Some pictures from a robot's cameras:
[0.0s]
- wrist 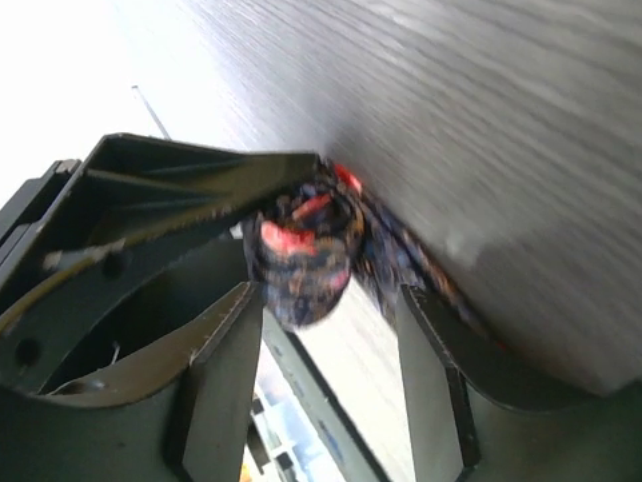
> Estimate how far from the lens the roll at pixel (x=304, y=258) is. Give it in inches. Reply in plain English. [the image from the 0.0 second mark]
Estimated at 6.7 in.
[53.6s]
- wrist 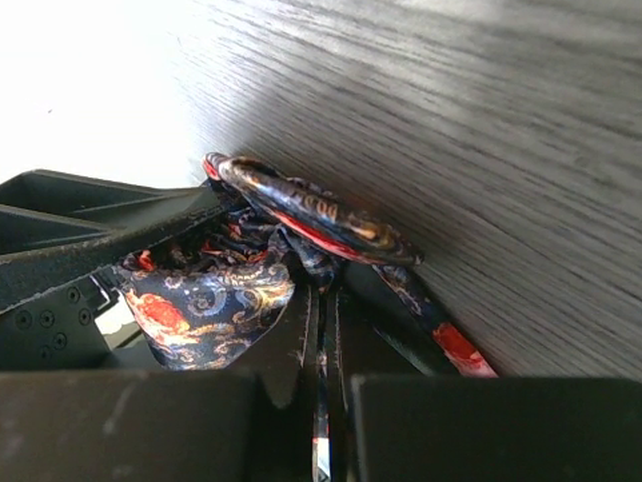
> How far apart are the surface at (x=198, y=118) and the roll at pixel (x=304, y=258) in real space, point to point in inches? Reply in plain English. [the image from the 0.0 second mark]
That's roughly 10.6 in.
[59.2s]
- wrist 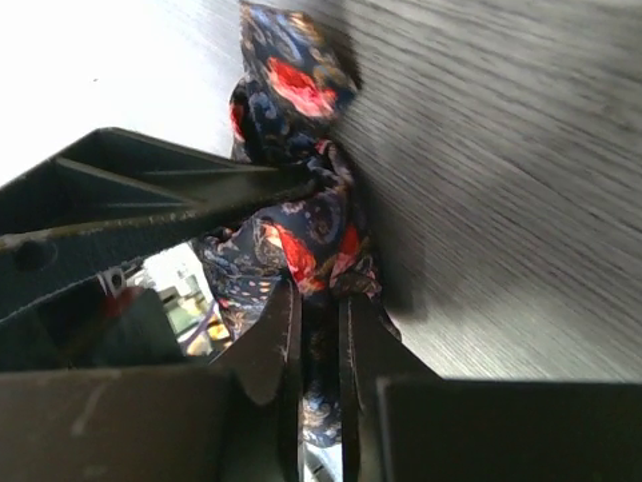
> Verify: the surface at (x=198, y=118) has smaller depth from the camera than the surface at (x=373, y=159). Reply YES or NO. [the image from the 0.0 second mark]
NO
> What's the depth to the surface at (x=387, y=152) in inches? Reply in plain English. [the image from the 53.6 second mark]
Its depth is about 3.4 in.
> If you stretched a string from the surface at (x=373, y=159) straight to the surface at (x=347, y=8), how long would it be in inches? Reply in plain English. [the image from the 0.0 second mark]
approx 1.8 in
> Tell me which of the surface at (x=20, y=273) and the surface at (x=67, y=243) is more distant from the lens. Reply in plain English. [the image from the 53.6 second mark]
That's the surface at (x=67, y=243).
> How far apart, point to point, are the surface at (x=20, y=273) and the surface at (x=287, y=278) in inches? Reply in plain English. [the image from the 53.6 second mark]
It's about 2.7 in.
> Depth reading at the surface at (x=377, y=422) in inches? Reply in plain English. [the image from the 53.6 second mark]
Around 1.3 in.
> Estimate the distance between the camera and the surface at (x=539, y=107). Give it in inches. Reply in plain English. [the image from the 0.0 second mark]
Looks like 3.7 in.
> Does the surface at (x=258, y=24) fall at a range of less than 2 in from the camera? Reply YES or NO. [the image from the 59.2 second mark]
NO
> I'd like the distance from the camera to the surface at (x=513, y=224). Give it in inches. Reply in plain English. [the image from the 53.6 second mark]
Looks like 2.8 in.
